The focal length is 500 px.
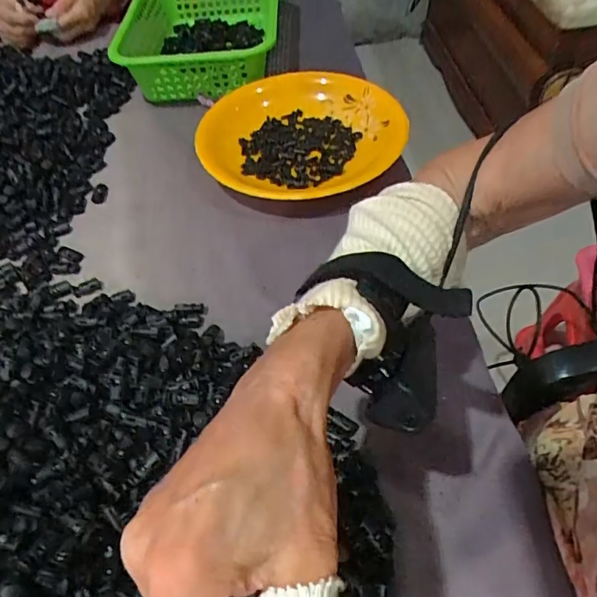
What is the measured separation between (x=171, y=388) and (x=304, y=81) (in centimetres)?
45.7

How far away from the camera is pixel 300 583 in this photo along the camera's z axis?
16.0 centimetres

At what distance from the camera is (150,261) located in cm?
52.1

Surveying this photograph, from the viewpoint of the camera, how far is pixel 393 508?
35.0 centimetres

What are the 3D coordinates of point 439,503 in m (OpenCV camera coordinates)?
(0.101, 0.146, 0.355)

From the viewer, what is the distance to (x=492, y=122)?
1561mm

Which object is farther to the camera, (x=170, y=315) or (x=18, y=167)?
(x=18, y=167)

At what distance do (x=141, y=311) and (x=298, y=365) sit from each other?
0.981 ft

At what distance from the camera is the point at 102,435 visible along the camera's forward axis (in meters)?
0.393

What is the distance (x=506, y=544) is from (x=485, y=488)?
0.123ft

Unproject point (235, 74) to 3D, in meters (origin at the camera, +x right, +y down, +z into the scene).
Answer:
(-0.084, -0.300, 0.666)

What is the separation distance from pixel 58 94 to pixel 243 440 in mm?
699

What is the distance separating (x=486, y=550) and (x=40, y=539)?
0.972 ft

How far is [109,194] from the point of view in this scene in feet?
1.956

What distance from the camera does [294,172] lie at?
589mm

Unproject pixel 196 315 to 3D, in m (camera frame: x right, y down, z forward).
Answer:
(-0.097, 0.016, 0.474)

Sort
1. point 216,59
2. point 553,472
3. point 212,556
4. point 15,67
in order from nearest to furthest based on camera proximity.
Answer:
point 212,556 < point 553,472 < point 216,59 < point 15,67

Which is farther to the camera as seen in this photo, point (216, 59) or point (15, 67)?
point (15, 67)

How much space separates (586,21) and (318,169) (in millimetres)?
679

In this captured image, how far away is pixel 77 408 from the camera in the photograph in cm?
40.1

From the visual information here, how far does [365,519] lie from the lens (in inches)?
13.51

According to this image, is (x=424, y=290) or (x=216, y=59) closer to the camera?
(x=424, y=290)

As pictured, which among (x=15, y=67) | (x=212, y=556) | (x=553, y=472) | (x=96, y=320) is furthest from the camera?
(x=15, y=67)
